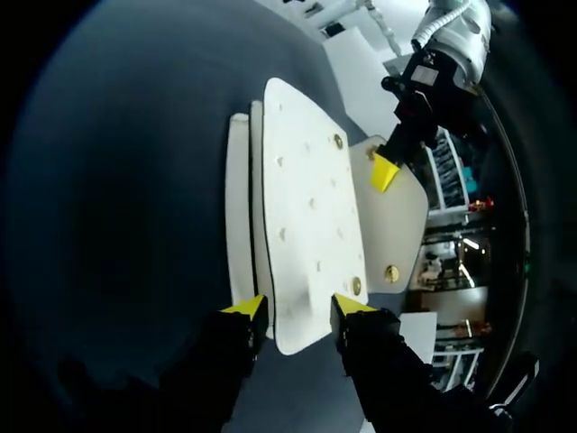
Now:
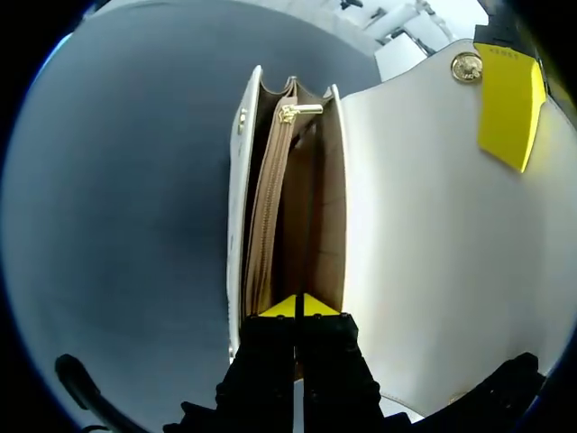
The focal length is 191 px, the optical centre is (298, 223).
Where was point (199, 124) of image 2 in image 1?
[200, 76]
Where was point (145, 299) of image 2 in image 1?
[152, 302]
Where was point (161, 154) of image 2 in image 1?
[160, 100]
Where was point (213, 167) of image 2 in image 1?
[220, 119]
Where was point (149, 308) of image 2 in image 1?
[160, 316]
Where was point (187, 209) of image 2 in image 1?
[197, 162]
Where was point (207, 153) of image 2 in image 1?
[213, 105]
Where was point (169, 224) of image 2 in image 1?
[175, 181]
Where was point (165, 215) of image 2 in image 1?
[169, 169]
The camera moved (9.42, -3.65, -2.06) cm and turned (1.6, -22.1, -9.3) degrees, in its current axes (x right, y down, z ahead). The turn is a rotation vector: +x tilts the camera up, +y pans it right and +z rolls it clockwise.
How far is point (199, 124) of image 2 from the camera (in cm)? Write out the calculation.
Match in image 1: (200, 76)
Lens distortion: too large to triangulate
Estimated depth: about 17.2 cm
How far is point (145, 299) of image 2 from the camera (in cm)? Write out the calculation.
Match in image 1: (152, 302)
Lens distortion: too large to triangulate
Estimated depth: about 13.6 cm
